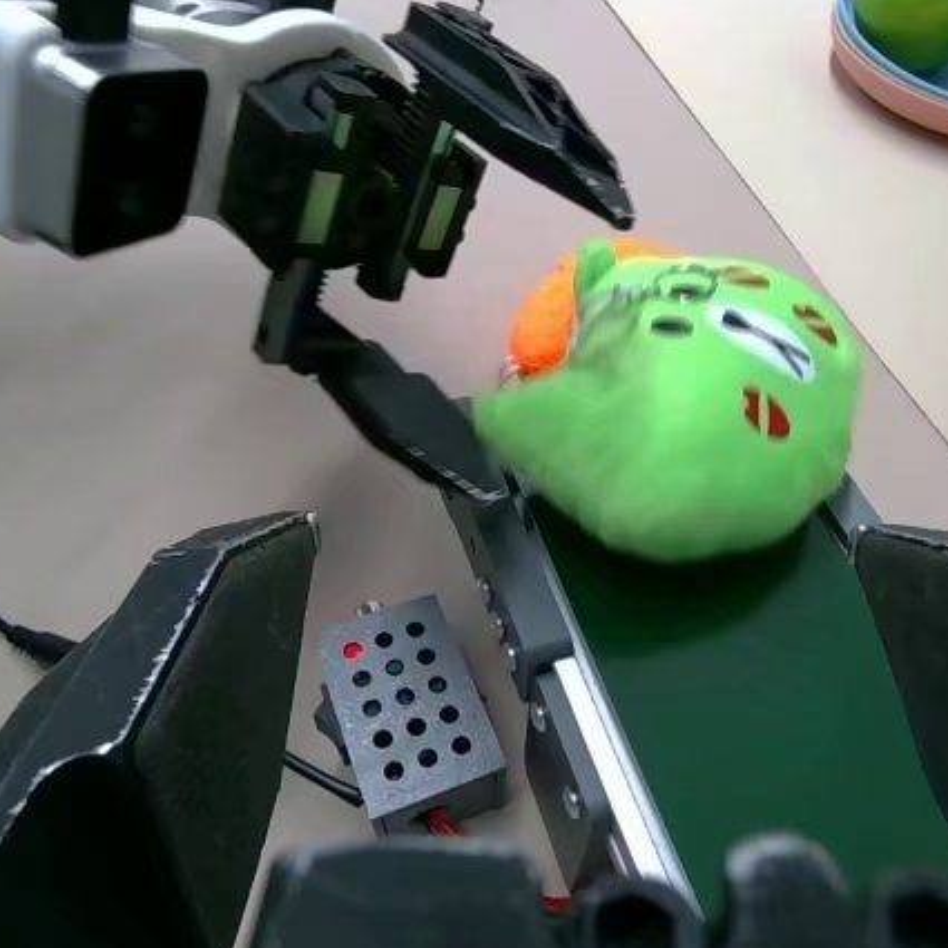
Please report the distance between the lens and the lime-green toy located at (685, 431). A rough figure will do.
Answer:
The lime-green toy located at (685, 431) sits about 22 cm away.
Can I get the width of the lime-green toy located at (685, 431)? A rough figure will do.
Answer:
8 cm, roughly.
